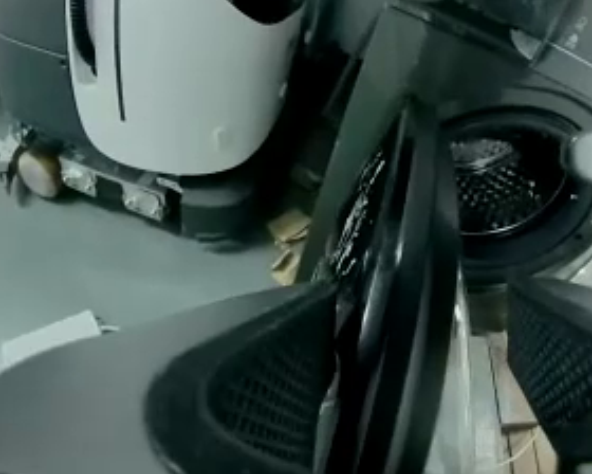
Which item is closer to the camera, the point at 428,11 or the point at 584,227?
the point at 428,11

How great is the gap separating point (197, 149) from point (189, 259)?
0.315 metres

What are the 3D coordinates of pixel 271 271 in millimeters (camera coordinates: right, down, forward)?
(-62, 89, 889)

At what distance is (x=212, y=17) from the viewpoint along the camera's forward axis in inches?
18.37

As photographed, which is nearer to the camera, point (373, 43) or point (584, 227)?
point (373, 43)

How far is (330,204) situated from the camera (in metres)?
0.573

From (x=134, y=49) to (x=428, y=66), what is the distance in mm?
498

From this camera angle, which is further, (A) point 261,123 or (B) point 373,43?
(A) point 261,123

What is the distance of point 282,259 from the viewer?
2.966 ft

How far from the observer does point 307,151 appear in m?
1.159

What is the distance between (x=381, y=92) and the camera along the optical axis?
0.390 meters

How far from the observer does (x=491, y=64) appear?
0.300 meters

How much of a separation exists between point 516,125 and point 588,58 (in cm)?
14.2

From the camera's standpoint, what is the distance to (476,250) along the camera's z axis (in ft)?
2.032

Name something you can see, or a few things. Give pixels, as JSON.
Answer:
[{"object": "door", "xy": [383, 254]}]

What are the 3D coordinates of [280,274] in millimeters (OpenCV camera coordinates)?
(-40, 94, 878)

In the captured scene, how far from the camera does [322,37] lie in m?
1.324

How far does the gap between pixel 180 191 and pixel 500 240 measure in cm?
71.5
